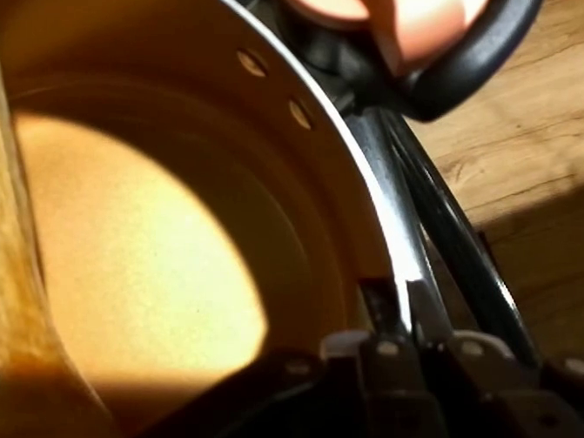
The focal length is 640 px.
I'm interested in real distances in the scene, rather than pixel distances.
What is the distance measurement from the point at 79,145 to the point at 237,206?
0.183 feet

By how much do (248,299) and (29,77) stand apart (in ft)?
0.32

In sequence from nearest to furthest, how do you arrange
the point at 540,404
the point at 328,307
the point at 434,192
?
the point at 540,404 < the point at 328,307 < the point at 434,192

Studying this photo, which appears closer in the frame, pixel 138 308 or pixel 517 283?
pixel 138 308

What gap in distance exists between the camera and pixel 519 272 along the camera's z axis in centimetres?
119.3

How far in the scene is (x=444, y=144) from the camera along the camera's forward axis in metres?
1.24

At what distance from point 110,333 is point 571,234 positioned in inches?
45.65

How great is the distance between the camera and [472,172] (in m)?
1.23

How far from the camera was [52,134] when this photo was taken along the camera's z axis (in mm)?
208

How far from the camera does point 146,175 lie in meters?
0.21

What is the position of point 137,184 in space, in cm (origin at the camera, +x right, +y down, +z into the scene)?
(-5.0, -1.1, 20.7)

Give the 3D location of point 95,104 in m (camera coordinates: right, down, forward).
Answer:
(-0.063, -0.037, 0.205)

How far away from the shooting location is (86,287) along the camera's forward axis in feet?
0.67

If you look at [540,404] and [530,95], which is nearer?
[540,404]

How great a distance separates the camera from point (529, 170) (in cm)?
123.4

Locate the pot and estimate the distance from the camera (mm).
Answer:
[147,232], 206 mm

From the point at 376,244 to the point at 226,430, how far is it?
7.2 cm

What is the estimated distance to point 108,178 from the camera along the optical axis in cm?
20.7
